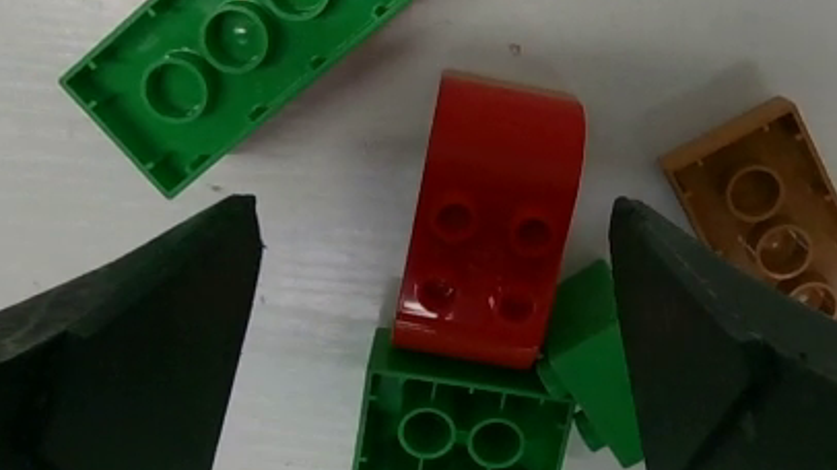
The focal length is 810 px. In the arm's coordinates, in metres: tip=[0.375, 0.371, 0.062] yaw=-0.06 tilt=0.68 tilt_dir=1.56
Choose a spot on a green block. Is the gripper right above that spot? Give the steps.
Green block: at (466, 438)
Going straight down, the gripper lands at: (438, 194)
Gap right in the image ~ 0.006 m
Gap up in the image ~ -0.060 m
Image right, in the arm's axes = (cos(yaw), sin(yaw)) = (cos(-0.06), sin(-0.06)) = (0.998, -0.060)
Image up, in the arm's axes = (-sin(yaw), cos(yaw)) = (0.060, 0.998)
Move = gap right * image right + gap up * image up = 0.006 * (0.998, -0.060) + (-0.060) * (0.060, 0.998) = (0.002, -0.060) m
Goal = tip + move = (0.375, 0.371) + (0.002, -0.060) = (0.377, 0.311) m
Distance to move = sqrt(0.002**2 + (-0.060)**2) = 0.060 m
Lined up (within 0.02 m)? 0.060 >= 0.02, so no
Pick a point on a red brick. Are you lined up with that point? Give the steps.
Red brick: at (493, 225)
Going straight down, the gripper lands at: (438, 194)
Gap right in the image ~ 0.011 m
Gap up in the image ~ -0.007 m
Image right, in the arm's axes = (cos(yaw), sin(yaw)) = (cos(-0.06), sin(-0.06)) = (0.998, -0.060)
Image up, in the arm's axes = (-sin(yaw), cos(yaw)) = (0.060, 0.998)
Move = gap right * image right + gap up * image up = 0.011 * (0.998, -0.060) + (-0.007) * (0.060, 0.998) = (0.011, -0.008) m
Goal = tip + move = (0.375, 0.371) + (0.011, -0.008) = (0.386, 0.363) m
Distance to move = sqrt(0.011**2 + (-0.008)**2) = 0.014 m
Lined up (within 0.02 m)? 0.014 < 0.02, so yes
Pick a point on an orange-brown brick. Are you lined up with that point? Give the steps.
Orange-brown brick: at (780, 215)
Going straight down, the gripper lands at: (438, 194)
Gap right in the image ~ 0.077 m
Gap up in the image ~ -0.010 m
Image right, in the arm's axes = (cos(yaw), sin(yaw)) = (cos(-0.06), sin(-0.06)) = (0.998, -0.060)
Image up, in the arm's axes = (-sin(yaw), cos(yaw)) = (0.060, 0.998)
Move = gap right * image right + gap up * image up = 0.077 * (0.998, -0.060) + (-0.010) * (0.060, 0.998) = (0.076, -0.015) m
Goal = tip + move = (0.375, 0.371) + (0.076, -0.015) = (0.451, 0.356) m
Distance to move = sqrt(0.076**2 + (-0.015)**2) = 0.077 m
Lined up (within 0.02 m)? 0.077 >= 0.02, so no
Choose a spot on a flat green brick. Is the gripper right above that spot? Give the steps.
Flat green brick: at (236, 56)
Going straight down, the gripper lands at: (438, 194)
Gap right in the image ~ -0.039 m
Gap up in the image ~ 0.028 m
Image right, in the arm's axes = (cos(yaw), sin(yaw)) = (cos(-0.06), sin(-0.06)) = (0.998, -0.060)
Image up, in the arm's axes = (-sin(yaw), cos(yaw)) = (0.060, 0.998)
Move = gap right * image right + gap up * image up = -0.039 * (0.998, -0.060) + 0.028 * (0.060, 0.998) = (-0.037, 0.030) m
Goal = tip + move = (0.375, 0.371) + (-0.037, 0.030) = (0.338, 0.401) m
Distance to move = sqrt((-0.037)**2 + 0.030**2) = 0.048 m
Lined up (within 0.02 m)? 0.048 >= 0.02, so no
